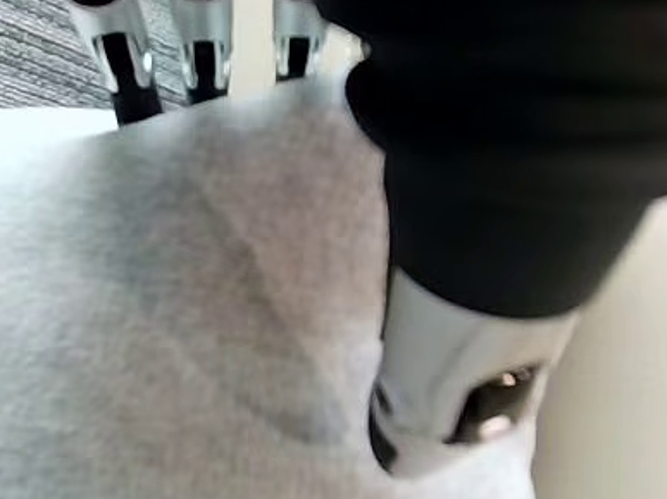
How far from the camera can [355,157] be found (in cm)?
11.3

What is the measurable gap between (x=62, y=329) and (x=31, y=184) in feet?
0.12

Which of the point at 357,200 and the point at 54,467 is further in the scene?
the point at 357,200

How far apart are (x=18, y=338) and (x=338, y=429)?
6.5 cm

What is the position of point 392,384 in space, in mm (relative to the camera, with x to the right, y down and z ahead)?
(10, 23, 92)

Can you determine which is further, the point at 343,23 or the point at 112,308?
the point at 112,308

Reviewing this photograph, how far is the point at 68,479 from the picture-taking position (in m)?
0.09

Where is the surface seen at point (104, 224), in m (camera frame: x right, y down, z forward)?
(-0.050, -0.005, 0.109)

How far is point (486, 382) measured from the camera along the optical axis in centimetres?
8.0

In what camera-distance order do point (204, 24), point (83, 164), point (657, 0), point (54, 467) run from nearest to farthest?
point (657, 0)
point (54, 467)
point (83, 164)
point (204, 24)

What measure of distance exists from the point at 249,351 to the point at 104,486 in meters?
0.04

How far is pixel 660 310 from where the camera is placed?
0.15 meters

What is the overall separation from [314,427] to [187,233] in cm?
4.8

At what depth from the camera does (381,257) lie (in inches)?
4.48

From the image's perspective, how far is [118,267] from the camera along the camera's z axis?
4.22 inches

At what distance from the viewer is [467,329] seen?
0.07 m

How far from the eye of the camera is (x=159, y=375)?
0.10 meters

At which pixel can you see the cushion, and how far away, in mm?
(43, 363), 93 mm
